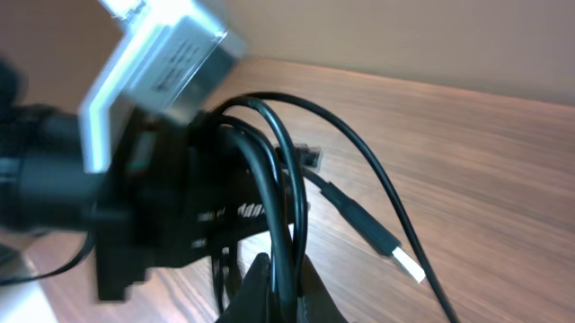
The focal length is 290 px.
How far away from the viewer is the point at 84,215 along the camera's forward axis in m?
0.120

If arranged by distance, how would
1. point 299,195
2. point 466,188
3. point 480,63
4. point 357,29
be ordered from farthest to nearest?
point 357,29 → point 480,63 → point 466,188 → point 299,195

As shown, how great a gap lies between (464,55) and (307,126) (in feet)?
1.071

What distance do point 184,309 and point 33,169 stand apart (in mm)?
453

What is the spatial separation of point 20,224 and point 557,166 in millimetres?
605

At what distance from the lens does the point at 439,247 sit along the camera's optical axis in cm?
42.0

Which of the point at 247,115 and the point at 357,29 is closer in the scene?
the point at 357,29

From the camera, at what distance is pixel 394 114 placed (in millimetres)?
592

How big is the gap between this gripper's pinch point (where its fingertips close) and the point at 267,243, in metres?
0.430

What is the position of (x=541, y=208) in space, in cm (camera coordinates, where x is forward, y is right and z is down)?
(40.7, 36.2, 6.8)

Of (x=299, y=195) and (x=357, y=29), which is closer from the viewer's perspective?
(x=299, y=195)

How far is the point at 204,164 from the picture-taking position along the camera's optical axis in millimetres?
145

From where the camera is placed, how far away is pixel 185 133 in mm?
144

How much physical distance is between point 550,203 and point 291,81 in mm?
578

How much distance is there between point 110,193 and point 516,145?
57.5cm

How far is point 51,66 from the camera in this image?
2.186 feet

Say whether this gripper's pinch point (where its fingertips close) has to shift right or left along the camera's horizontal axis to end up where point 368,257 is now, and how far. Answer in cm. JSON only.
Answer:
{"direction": "right", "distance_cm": 12.8}

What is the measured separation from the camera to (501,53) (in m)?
0.493

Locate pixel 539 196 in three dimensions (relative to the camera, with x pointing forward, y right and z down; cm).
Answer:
(41.6, 36.8, 5.1)

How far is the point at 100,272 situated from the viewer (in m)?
0.112

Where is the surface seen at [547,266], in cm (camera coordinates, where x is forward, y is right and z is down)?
(36.6, 33.3, 13.5)

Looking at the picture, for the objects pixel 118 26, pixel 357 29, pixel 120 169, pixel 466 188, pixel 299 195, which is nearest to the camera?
pixel 299 195

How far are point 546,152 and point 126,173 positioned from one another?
0.578 metres

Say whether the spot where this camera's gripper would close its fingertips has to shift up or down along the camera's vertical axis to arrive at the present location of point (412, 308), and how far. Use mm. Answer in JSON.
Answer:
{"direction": "down", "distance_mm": 162}

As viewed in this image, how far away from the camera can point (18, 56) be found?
24.37 inches

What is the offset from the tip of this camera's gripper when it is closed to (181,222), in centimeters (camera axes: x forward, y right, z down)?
(3.8, -4.7, -0.7)
